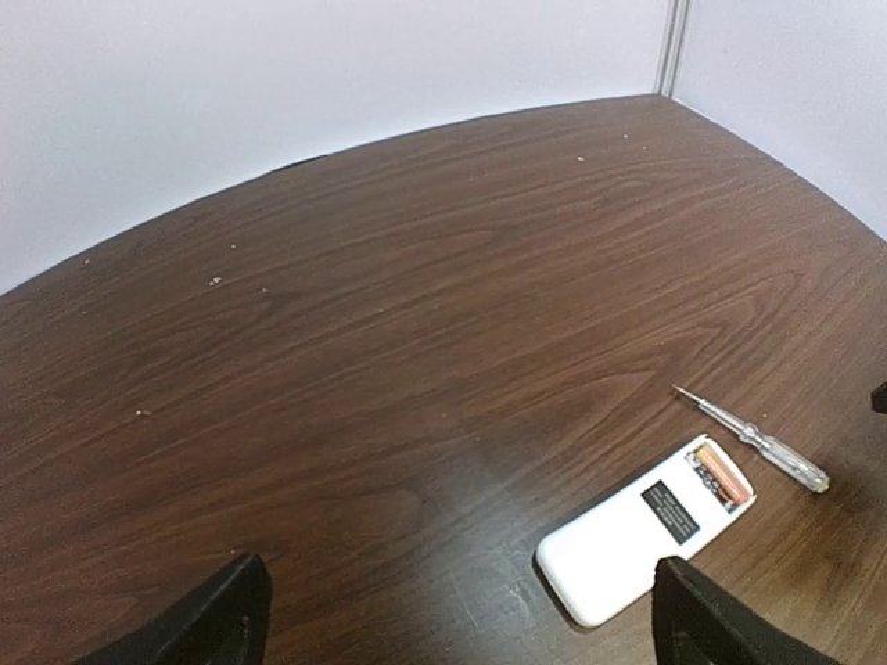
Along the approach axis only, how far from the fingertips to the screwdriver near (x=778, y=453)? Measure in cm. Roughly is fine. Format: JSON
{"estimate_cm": 14}
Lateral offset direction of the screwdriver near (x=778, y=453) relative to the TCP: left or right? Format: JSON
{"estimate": "right"}
